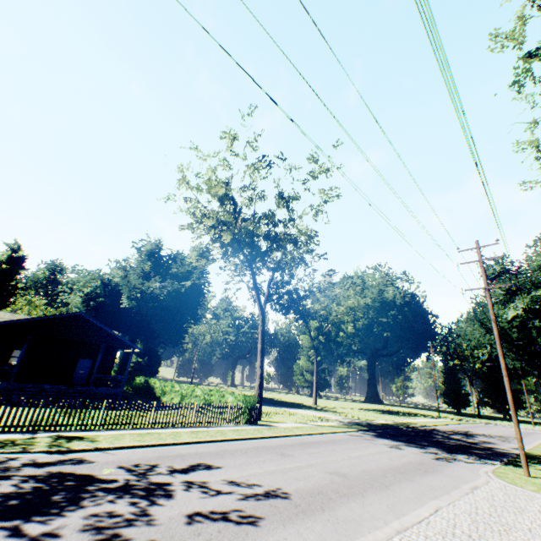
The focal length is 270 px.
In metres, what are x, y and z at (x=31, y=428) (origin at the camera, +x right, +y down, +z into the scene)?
(-10.49, 6.96, 11.88)

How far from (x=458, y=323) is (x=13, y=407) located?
74.2m

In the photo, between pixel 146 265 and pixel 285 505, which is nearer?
pixel 285 505

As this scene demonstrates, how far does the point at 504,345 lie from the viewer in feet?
180

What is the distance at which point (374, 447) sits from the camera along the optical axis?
15414 mm

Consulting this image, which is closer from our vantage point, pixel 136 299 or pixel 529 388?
pixel 136 299

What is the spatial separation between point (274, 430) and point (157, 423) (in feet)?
22.8

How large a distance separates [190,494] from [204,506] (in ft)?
2.52

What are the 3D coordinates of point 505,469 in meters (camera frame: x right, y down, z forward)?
(11.27, 9.53, 12.95)

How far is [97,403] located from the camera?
13.1 metres

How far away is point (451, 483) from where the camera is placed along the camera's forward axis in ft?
33.7

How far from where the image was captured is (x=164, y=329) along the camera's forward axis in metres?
39.9

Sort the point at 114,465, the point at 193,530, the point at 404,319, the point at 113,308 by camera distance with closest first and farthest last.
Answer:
1. the point at 193,530
2. the point at 114,465
3. the point at 113,308
4. the point at 404,319

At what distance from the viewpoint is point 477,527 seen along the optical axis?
6.68 meters

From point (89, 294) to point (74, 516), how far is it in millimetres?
39476

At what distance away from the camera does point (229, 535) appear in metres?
5.39

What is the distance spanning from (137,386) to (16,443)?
2562 cm

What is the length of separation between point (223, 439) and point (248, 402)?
5.40 m

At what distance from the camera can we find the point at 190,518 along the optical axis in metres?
5.87

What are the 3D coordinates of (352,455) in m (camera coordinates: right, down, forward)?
(3.99, 8.94, 13.09)

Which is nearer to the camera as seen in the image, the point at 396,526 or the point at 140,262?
the point at 396,526

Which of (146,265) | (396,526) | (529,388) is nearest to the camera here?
(396,526)

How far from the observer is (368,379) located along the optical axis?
7350 cm
